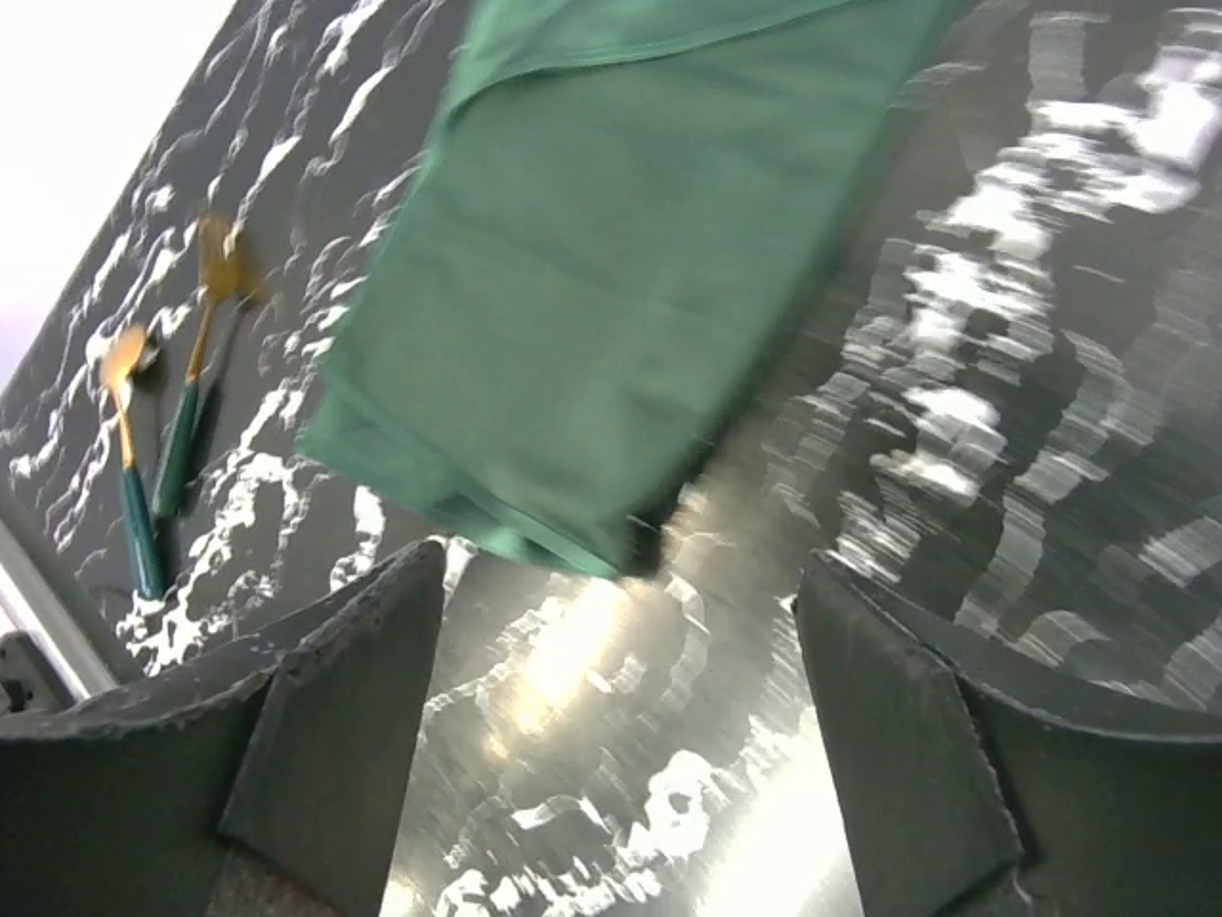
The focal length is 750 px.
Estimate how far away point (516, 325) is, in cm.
38.3
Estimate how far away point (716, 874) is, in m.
0.32
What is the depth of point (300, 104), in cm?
46.0
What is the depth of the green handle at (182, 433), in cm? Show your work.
Real size ~ 8.5 cm
Edges: (164, 516), (195, 380)
Apparent size = sqrt((195 - 164)**2 + (516 - 380)**2) = 139 px
Depth = focal length * real size / apparent size = 750 * 8.5 / 139 = 45.9 cm
